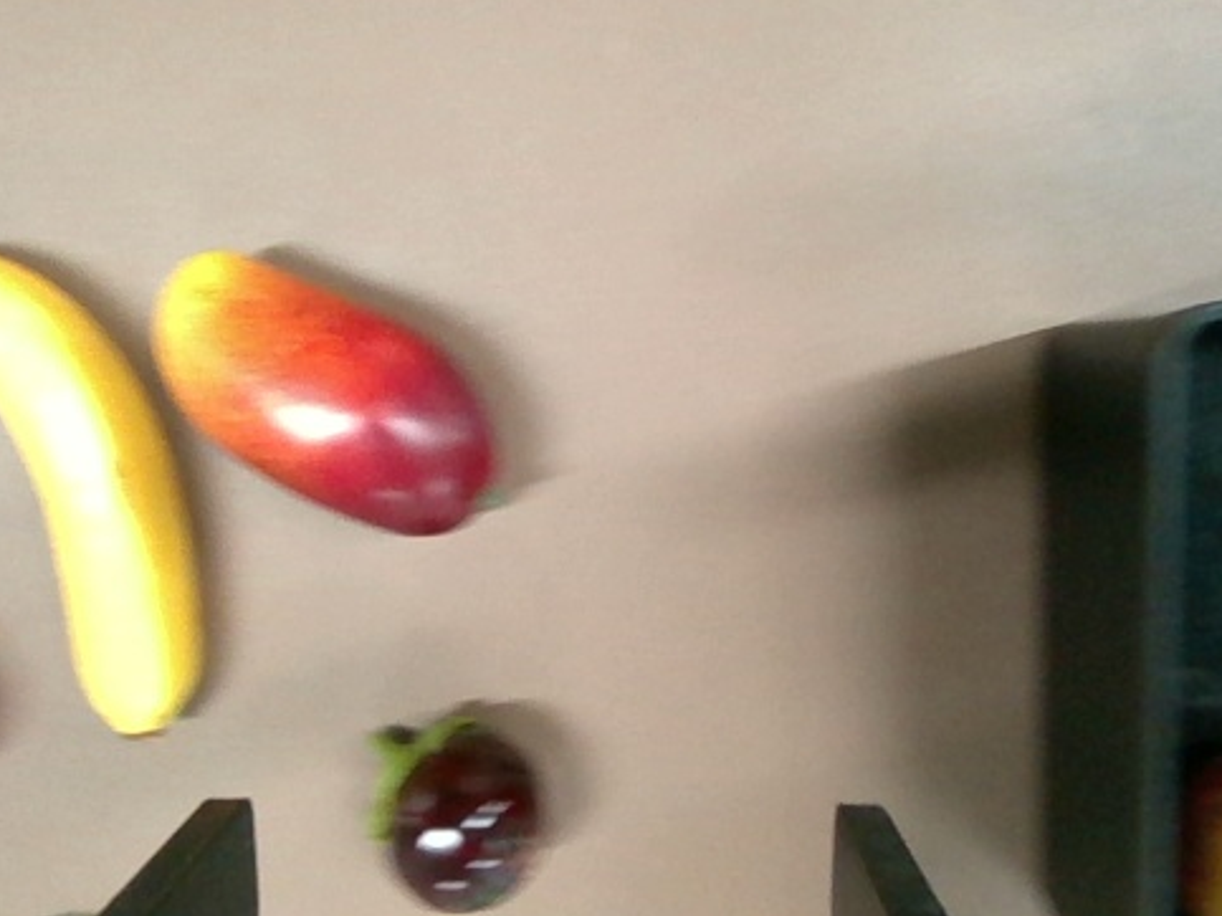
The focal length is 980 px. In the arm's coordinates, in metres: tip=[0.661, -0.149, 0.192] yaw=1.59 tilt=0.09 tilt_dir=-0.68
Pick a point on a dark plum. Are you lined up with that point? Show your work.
Dark plum: pixel (459, 813)
Where the gripper would land: (609, 569)
Gap right in the picture ≈ -0.048 m
Gap up in the picture ≈ -0.071 m
Picture right, in the arm's axes = (cos(yaw), sin(yaw)) = (cos(1.59), sin(1.59)) = (-0.019, 1.000)
Picture up, in the arm's axes = (-sin(yaw), cos(yaw)) = (-1.000, -0.019)
Move = gap right × picture right + gap up × picture up = -0.048 × (-0.019, 1.000) + (-0.071) × (-1.000, -0.019) = (0.072, -0.047) m
New position = tip + move = (0.661, -0.149) + (0.072, -0.047) = (0.733, -0.196) m
Length of the move = √(0.072² + (-0.047)²) = 0.086 m
Lined up (within 0.02 m)? 0.086 ≥ 0.02, so no
